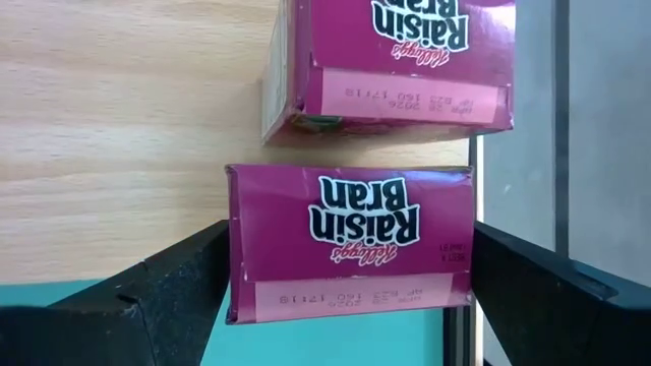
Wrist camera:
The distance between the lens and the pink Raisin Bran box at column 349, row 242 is 0.088 meters.
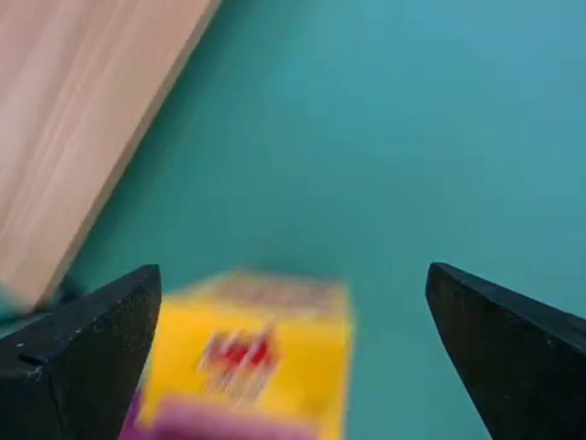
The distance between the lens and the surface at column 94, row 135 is 0.225 meters.
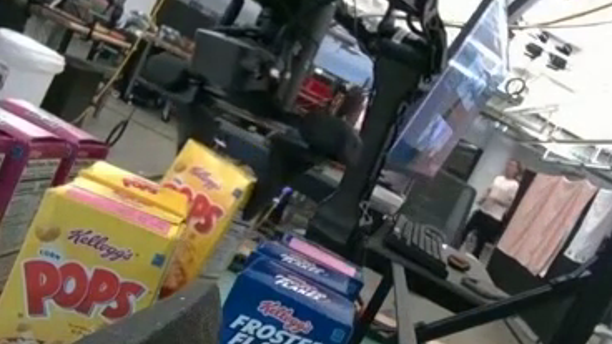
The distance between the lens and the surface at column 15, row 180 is 0.359 meters.
